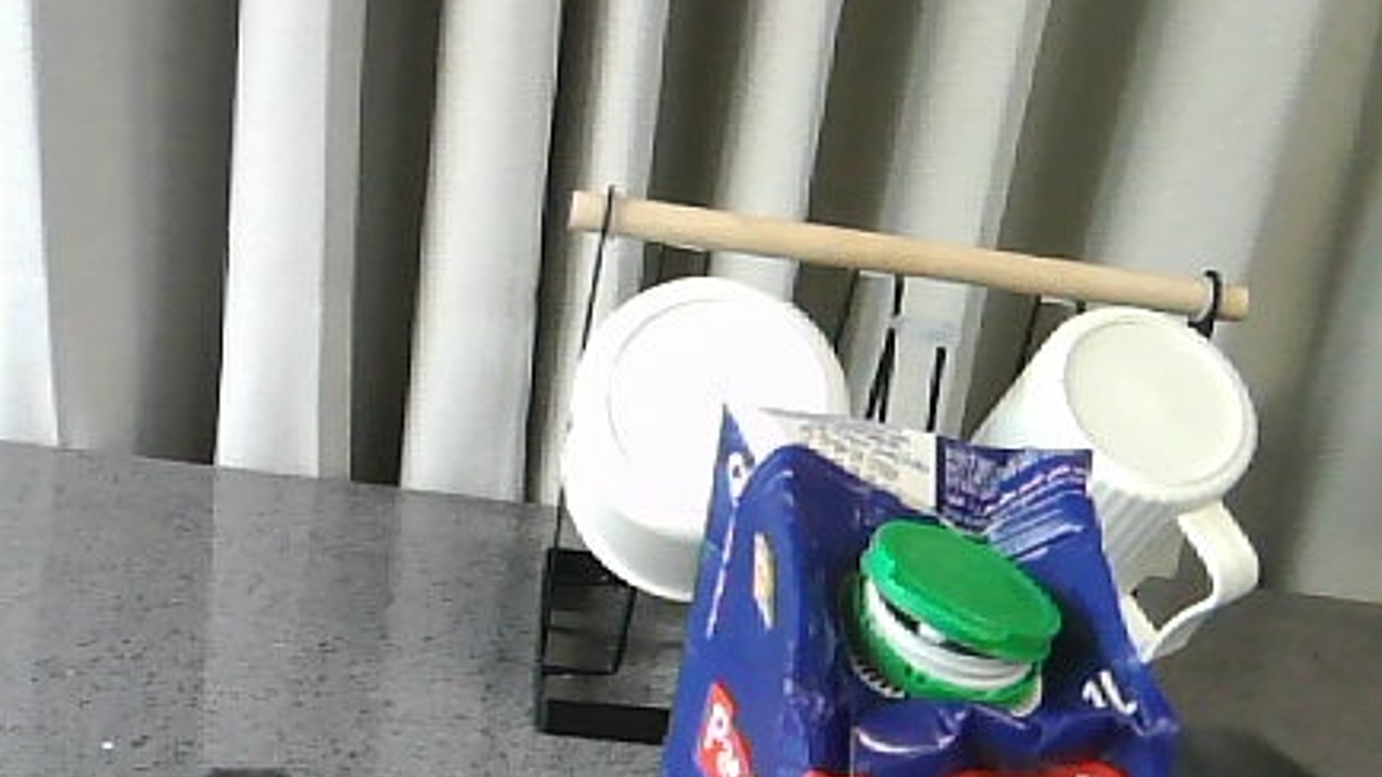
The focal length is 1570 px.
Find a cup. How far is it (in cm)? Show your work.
Position in the image: (1122, 386)
Edges: (1053, 336), (1249, 590)
Size in the image = sqrt((1249 - 1053)**2 + (590 - 336)**2) = 321 px
Physical size ~ 10.0 cm
Distance = focal length * physical size / size in the image = 1570 * 10.0 / 321 = 48.9 cm
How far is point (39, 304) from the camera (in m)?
0.671
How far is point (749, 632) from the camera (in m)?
0.242
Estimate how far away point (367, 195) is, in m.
0.684
